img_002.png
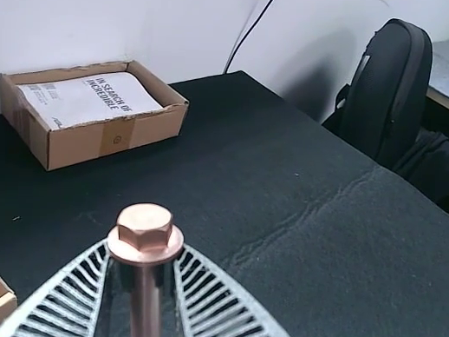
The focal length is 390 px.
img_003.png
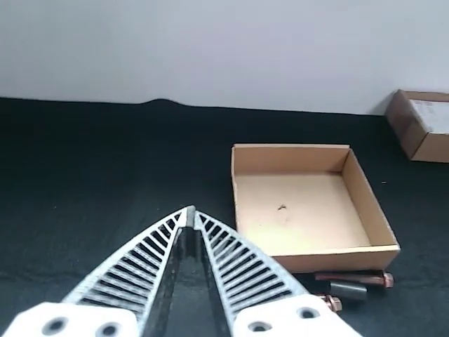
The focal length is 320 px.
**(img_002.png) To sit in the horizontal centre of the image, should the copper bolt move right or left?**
Right.

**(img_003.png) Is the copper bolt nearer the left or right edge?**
Right.

